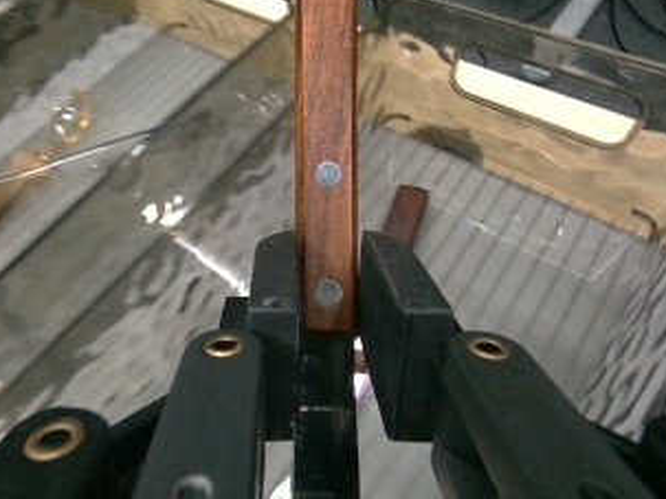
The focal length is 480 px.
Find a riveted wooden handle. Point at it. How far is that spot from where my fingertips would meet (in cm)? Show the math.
Where the fingertips would meet: at (318, 263), depth ≈ 11.2 cm
Riveted wooden handle: at (324, 64), depth ≈ 9.7 cm
Ahead = object depth − fingertip depth = 9.7 − 11.2 = -1.5 cm
Right of the fingertips ≈ 0.0 cm
Down from the fingertips ≈ -4.1 cm
Straight-line distance = √(ahead² + right² + down²) = √((-1.5)² + 0.0² + (-4.1)²) = 4.4 cm
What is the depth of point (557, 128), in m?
0.220
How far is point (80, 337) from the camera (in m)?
0.157
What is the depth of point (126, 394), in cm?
20.2
